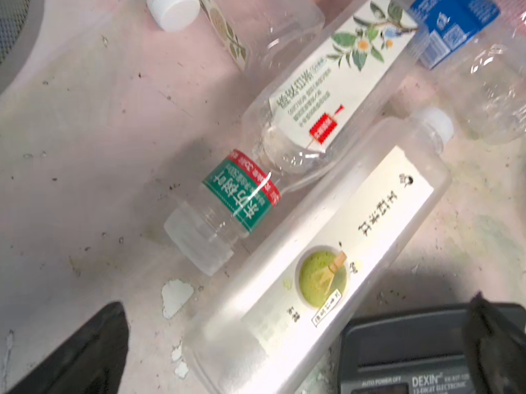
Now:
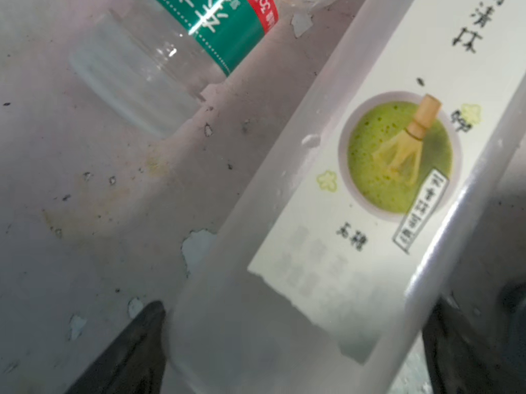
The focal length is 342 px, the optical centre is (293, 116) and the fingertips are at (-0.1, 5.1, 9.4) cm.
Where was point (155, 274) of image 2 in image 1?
[140, 306]
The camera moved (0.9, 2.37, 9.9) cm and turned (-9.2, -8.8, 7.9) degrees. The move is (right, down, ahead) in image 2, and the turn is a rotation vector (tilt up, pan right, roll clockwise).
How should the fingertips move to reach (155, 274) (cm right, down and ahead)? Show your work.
Same point in image 1: (140, 306)
Lens distortion: small
With the camera's turn undone = (140, 306) rotated by (9.2, 8.8, -7.9) degrees = (228, 246)
Shift in x = 228 - 155 = 73 px
Pixels from centre = 228 - 293 = -65 px
Depth = (focal length * move right - pixels from centre * move ahead) / shift = (342 * 0.9 - (-65) * 9.9) / 73 = (307.8 - (-643.5)) / 73 = 951.3 / 73 = 13.0 cm
Right of the camera: about -5.2 cm
Down from the camera: about 5.6 cm
Offset = (right, down, depth) - fingertips = (-5.2, 5.6, 13.0) - (-0.1, 5.1, 9.4) = (-5.1, 0.5, 3.6) cm
Between the fingers? no
